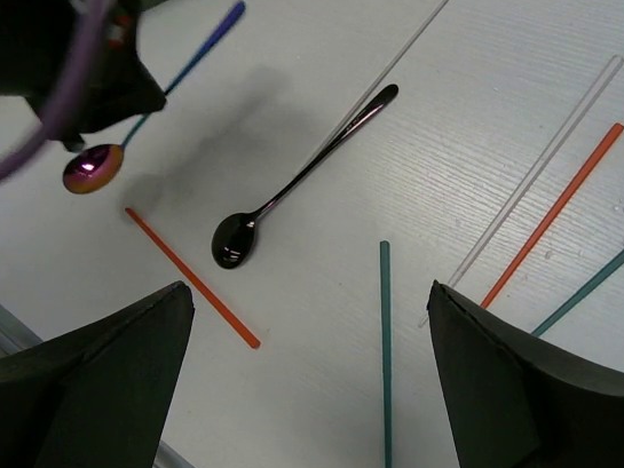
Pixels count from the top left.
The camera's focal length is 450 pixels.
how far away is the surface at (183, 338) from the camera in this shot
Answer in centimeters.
It's about 14.2 cm away.
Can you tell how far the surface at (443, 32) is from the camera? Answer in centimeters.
Roughly 34.9 cm from the viewpoint.
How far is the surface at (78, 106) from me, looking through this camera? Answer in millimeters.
Somewhere near 258 mm.
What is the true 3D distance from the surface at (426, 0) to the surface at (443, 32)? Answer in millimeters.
Straight line: 33 mm.
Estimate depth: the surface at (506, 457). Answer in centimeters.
8.3 cm.
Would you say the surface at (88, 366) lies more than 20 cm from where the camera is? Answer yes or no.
no
